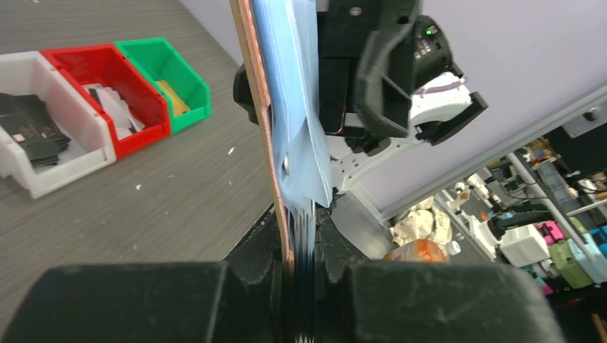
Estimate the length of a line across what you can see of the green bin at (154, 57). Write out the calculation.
True size ≈ 18.5 cm
Opposite edges: (144, 39), (197, 121)
Size in the image = √((197 − 144)² + (121 − 39)²) = 98 px
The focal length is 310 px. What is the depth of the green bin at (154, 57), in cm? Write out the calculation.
Distance from the camera = focal length × true size ÷ size in the image = 310 × 18.5 ÷ 98 = 58.5 cm
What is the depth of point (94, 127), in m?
0.457
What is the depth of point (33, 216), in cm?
40.4
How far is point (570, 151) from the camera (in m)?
0.808
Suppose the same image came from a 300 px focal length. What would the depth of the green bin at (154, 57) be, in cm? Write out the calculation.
Distance from the camera = focal length × true size ÷ size in the image = 300 × 18.5 ÷ 98 = 56.6 cm
